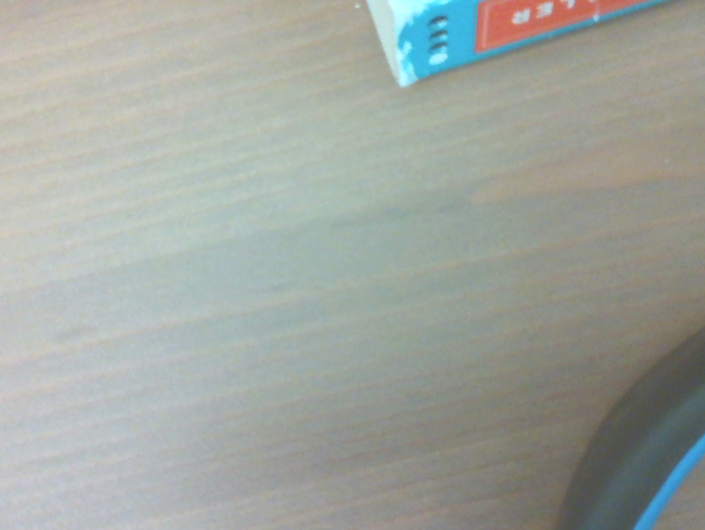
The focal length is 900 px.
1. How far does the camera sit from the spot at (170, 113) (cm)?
Approximately 17.6 cm.
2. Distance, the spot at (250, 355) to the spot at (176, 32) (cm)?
My estimate is 6.5 cm.
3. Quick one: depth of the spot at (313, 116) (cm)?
It's about 17.5 cm away.
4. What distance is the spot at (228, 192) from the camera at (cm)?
That's 17.4 cm.
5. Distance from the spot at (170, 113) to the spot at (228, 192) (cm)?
Straight line: 1.9 cm.
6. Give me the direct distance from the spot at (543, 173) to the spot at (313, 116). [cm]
I get 4.6 cm.
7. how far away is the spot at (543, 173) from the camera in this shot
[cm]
That's 17.2 cm.
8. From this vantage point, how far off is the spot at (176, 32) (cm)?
Approximately 17.7 cm.
